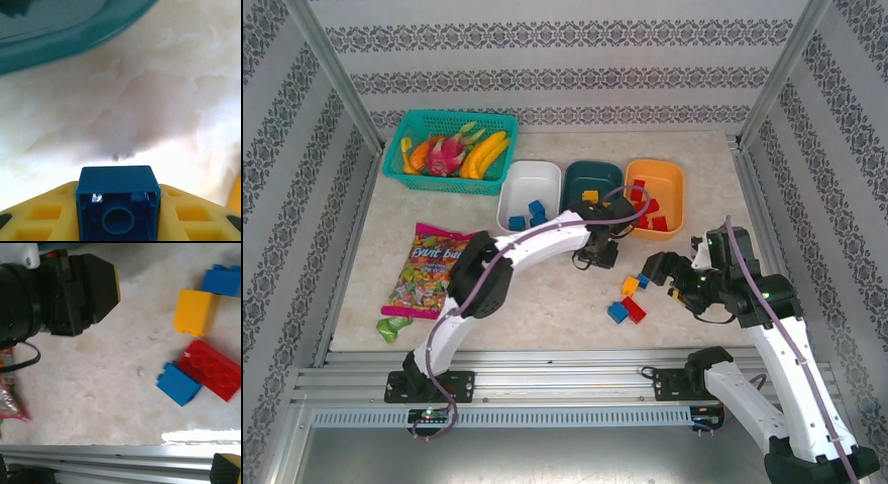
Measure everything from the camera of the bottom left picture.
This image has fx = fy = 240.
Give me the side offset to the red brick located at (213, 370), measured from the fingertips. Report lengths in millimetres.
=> right: 104 millimetres
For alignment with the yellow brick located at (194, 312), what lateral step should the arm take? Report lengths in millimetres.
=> right: 83 millimetres
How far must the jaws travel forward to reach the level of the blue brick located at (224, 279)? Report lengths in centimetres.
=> around 15.6 centimetres
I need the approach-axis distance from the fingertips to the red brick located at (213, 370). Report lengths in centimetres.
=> around 14.7 centimetres
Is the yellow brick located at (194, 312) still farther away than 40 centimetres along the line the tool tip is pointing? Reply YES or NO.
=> NO
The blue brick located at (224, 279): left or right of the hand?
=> right
